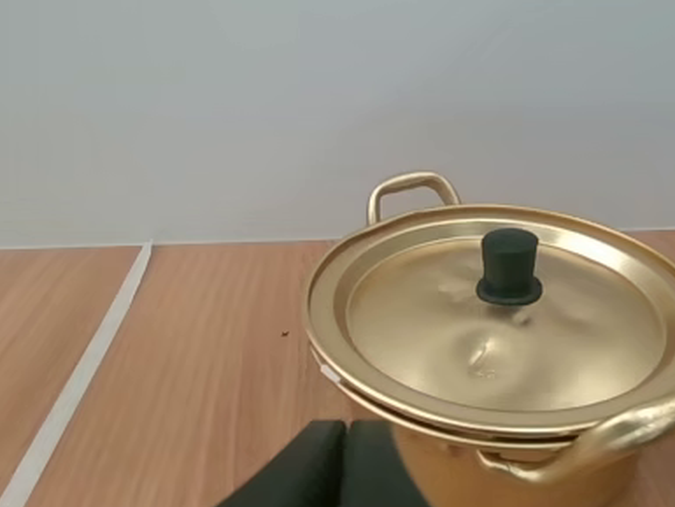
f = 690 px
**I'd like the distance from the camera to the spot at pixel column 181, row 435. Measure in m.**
0.332

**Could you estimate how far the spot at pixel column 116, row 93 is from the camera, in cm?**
46.1

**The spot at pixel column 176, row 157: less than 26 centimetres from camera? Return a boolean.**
False

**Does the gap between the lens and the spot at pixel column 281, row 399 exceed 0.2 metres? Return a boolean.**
True

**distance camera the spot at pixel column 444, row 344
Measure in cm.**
26.1

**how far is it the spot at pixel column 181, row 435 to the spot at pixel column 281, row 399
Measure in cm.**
5.1

